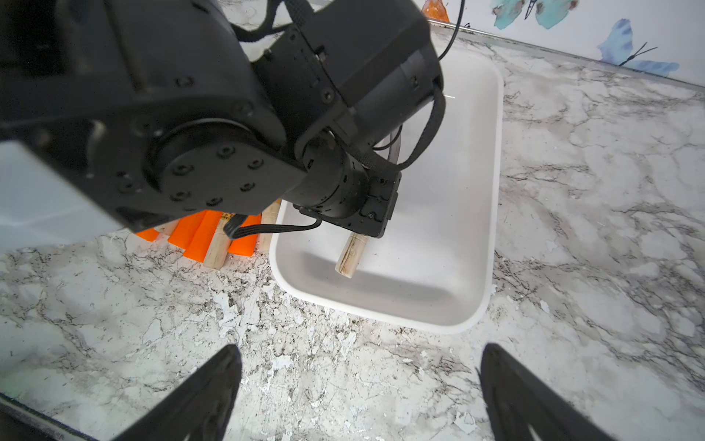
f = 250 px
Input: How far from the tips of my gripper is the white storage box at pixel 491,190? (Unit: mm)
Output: 266 mm
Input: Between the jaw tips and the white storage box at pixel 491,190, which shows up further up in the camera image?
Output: the white storage box at pixel 491,190
